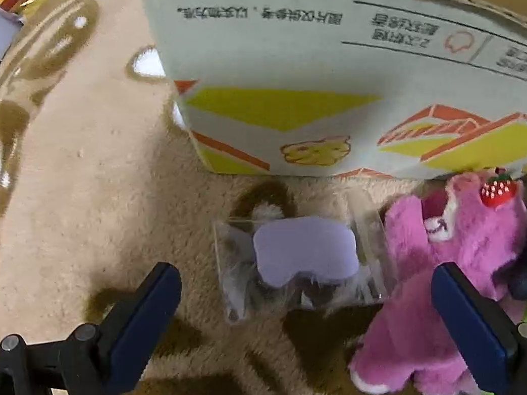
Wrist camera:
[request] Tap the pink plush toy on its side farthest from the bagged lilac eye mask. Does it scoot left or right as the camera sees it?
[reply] left
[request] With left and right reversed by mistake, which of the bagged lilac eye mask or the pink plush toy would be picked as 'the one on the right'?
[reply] the bagged lilac eye mask
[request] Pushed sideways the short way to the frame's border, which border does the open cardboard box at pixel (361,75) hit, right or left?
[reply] right
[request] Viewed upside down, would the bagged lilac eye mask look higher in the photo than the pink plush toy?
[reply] no
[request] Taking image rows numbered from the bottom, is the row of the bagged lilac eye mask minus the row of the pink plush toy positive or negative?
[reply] positive
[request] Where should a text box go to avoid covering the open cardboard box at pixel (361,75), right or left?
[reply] left
